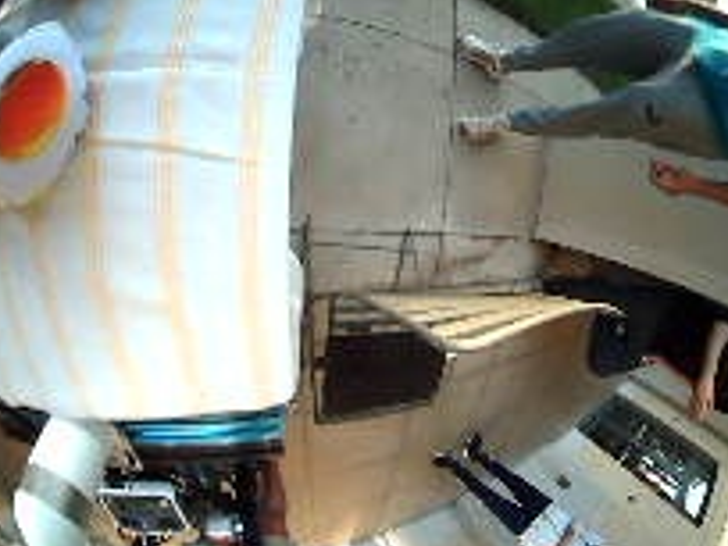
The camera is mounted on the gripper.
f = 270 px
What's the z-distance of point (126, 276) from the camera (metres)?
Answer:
The range from the camera to point (126, 276) is 0.167 m.
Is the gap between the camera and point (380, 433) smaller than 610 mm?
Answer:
No
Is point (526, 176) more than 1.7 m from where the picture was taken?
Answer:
No
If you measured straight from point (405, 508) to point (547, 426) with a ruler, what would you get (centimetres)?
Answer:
A straight line from point (405, 508) to point (547, 426) would be 195.6 cm long.
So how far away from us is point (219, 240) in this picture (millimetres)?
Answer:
Along the camera's viewing axis, point (219, 240) is 189 mm out.
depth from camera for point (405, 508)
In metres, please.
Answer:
The estimated depth of point (405, 508) from the camera is 1.987 m.
